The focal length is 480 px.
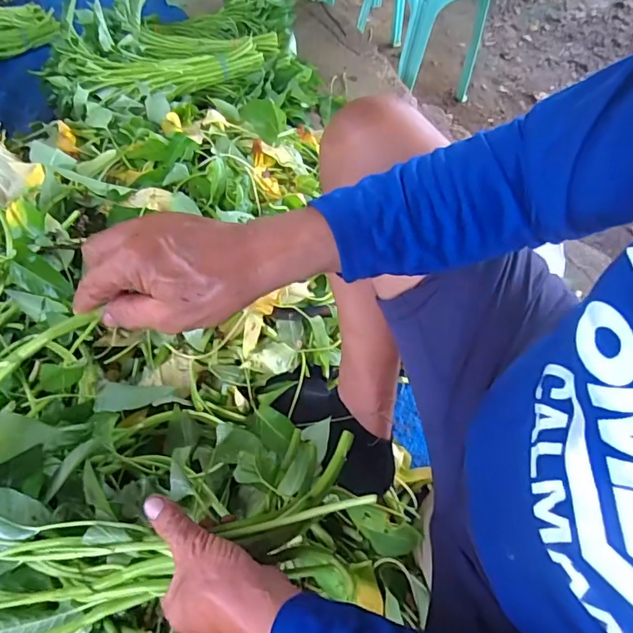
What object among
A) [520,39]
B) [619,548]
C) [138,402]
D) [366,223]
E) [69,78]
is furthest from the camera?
[520,39]

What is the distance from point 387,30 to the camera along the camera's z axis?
75.27 inches

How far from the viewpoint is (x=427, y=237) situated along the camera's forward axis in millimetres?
364

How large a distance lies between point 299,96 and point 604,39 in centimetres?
189.0

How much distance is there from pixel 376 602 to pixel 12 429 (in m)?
0.463

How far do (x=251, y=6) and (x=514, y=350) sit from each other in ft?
3.968

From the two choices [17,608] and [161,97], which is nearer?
[17,608]

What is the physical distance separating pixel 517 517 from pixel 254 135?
0.758m

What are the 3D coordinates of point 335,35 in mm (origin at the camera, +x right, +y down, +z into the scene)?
(57, -877, 1421)

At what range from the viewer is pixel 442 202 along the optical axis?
35.8cm

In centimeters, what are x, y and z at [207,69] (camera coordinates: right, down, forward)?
(-26.3, -59.4, 107.3)

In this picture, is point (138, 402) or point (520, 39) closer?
point (138, 402)

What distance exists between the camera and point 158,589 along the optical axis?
45.1cm

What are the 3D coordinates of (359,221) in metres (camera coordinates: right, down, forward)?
(0.029, -0.069, 0.342)

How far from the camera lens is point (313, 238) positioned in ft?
1.113

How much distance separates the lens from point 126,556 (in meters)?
0.458

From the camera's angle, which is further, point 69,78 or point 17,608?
point 69,78

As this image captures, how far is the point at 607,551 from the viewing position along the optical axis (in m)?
0.283

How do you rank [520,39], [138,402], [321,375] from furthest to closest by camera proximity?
1. [520,39]
2. [321,375]
3. [138,402]

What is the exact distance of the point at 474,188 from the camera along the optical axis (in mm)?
359

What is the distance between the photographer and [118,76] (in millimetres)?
978

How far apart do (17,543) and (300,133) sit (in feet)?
2.526

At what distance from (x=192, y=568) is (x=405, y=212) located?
1.114 feet
